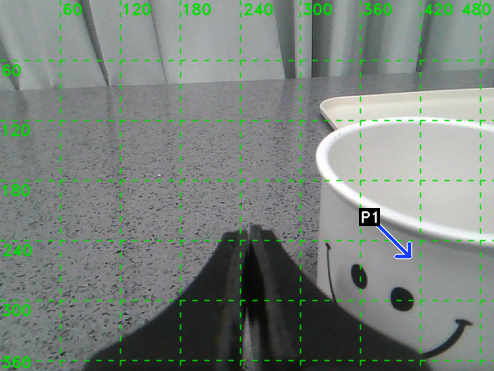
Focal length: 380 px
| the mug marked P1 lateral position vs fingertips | Right by 4.6 cm |
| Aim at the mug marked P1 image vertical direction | Up |
